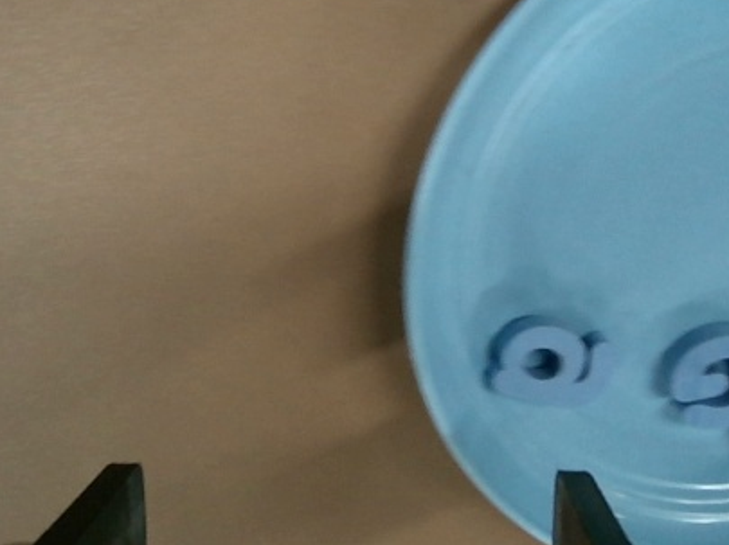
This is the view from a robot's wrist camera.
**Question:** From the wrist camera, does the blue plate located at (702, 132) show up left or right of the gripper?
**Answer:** right

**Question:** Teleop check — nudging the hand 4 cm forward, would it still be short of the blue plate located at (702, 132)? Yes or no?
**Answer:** no

